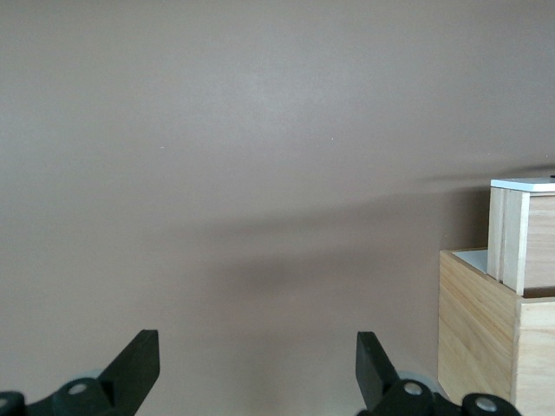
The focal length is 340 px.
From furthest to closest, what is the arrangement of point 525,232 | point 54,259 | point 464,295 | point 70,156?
1. point 54,259
2. point 70,156
3. point 464,295
4. point 525,232

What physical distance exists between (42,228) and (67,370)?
0.276 metres

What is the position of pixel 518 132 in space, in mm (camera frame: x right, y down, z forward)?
(384, -128, 537)

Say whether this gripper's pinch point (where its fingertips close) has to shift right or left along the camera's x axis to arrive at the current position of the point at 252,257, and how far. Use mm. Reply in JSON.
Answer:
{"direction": "left", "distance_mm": 37}

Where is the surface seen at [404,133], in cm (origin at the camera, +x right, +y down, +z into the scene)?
(20.0, -12.7, 53.8)

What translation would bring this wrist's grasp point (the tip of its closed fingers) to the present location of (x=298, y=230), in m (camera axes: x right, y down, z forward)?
(0.042, -0.031, 0.406)

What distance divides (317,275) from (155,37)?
1.517 ft

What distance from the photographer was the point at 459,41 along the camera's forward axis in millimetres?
510

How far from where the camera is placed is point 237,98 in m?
0.528

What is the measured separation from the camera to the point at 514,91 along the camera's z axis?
20.65 inches

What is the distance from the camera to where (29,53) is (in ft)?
1.694

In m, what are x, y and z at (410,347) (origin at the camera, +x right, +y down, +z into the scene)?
(0.239, 0.250, 0.612)

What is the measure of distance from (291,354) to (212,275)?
208 mm

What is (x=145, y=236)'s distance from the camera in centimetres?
57.4

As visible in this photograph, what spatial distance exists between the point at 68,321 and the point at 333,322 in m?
0.480

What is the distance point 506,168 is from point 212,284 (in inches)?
20.96

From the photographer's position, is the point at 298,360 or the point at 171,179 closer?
the point at 171,179

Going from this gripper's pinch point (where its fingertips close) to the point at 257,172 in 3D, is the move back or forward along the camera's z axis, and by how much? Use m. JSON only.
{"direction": "forward", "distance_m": 0.387}

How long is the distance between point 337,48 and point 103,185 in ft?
1.436

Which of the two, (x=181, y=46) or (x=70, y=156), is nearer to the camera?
(x=181, y=46)

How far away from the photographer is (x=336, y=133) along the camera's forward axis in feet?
1.766

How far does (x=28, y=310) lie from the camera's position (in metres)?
0.602

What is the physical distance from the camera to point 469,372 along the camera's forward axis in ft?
1.642

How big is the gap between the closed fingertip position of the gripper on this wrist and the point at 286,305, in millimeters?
447

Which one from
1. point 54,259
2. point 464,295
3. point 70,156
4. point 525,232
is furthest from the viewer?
point 54,259

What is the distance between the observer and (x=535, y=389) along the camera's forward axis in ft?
1.292
